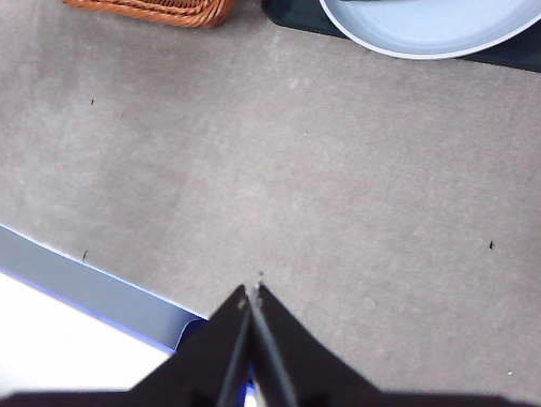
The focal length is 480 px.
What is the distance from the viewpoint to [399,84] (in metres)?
0.389

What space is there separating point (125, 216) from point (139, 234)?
24 mm

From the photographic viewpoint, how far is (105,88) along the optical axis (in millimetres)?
486

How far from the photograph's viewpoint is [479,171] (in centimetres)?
35.5

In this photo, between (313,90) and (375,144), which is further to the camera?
(313,90)

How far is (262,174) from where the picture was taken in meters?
0.410

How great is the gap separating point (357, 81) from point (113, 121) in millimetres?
239

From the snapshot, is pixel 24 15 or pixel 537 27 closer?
pixel 537 27

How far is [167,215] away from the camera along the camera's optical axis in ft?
1.414

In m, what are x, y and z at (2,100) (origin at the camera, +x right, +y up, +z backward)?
(-0.299, 0.116, -0.530)

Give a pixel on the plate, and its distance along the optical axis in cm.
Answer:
(457, 24), 37.6 cm

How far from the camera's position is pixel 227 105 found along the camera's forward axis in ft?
1.429

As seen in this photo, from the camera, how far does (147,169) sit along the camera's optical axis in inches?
17.66

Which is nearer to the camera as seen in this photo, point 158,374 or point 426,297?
point 158,374

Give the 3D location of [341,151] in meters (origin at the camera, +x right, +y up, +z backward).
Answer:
(0.057, 0.042, -0.392)

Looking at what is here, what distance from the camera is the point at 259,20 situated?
17.47 inches

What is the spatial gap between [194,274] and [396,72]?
0.236 metres

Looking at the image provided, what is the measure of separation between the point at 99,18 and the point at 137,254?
10.30 inches
